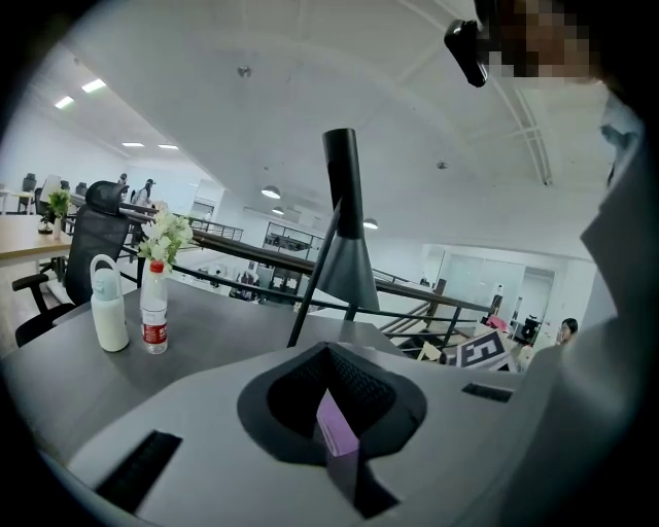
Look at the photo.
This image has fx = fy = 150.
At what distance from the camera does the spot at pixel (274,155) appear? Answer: 3.47 metres or so.
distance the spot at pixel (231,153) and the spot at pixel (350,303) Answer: It comes to 4.43 metres.
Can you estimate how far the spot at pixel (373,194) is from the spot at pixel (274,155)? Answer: About 2.94 metres apart.
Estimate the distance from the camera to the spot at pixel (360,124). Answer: The camera is 2.21 metres from the spot at pixel (360,124).
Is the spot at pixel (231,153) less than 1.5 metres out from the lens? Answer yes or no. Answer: No
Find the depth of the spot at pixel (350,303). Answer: Looks like 0.22 metres.
